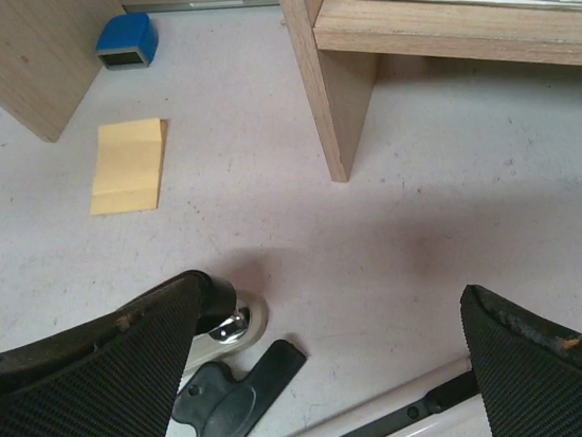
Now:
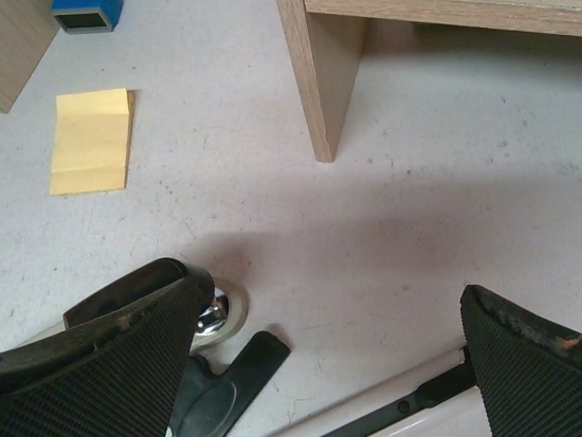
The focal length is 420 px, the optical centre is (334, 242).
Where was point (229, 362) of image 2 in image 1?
[249, 368]
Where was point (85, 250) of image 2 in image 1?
[120, 265]
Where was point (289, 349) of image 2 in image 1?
[305, 357]
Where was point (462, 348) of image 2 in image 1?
[470, 357]
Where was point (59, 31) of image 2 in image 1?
[102, 68]
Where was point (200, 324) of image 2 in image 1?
[223, 332]
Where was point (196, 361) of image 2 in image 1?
[219, 367]
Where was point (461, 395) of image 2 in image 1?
[469, 401]
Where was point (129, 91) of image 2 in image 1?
[162, 120]
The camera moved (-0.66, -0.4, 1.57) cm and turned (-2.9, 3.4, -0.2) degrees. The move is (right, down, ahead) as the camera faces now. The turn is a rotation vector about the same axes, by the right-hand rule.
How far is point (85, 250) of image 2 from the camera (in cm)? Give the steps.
Match in image 1: (120, 265)
Lens distortion: small
Corrected for the turn = (120, 265) rotated by (2.9, -3.4, 0.2) degrees = (88, 243)
Shift in y = 243 - 250 = -7 px, too small to triangulate
Depth ≈ 26.2 cm
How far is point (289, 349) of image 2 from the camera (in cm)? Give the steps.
Match in image 1: (305, 357)
Lens distortion: small
Corrected for the turn = (305, 357) rotated by (2.9, -3.4, 0.2) degrees = (280, 335)
Shift in y = 335 - 349 = -14 px
Pixels from centre = 335 - 242 = 93 px
Depth = (focal length × move down - pixels from centre × move ahead) / shift = (420 × (-0.4) - 93 × 1.57) / (-14) = (-168 - 146.01) / (-14) = -314.01 / (-14) = 22.4 cm
